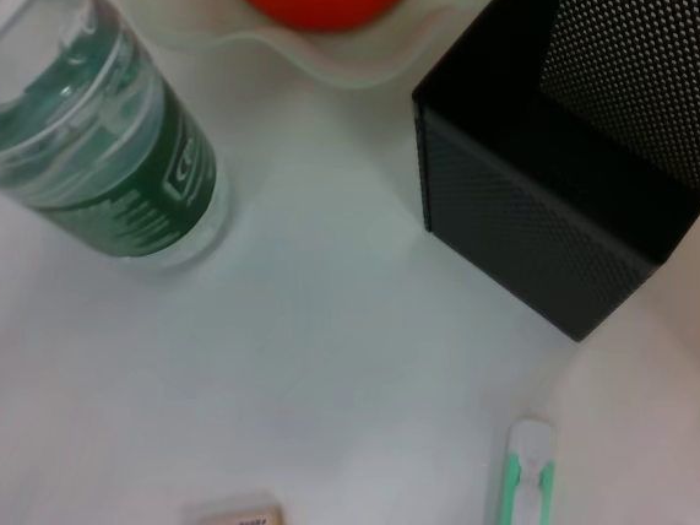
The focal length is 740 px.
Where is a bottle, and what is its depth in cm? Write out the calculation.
Position in the image: (96, 157)
Endpoints: (19, 203), (127, 22)
Span in pixels = sqrt((127 - 19)**2 + (203 - 22)**2) = 211 px
Real span ~ 6.0 cm
Depth = focal length * real span / span in pixels = 740 * 6.0 / 211 = 21.0 cm
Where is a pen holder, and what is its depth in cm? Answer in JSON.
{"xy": [574, 182], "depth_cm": 28.3}
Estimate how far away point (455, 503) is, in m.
0.255
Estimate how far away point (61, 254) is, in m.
0.300
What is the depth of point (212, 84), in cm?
32.2
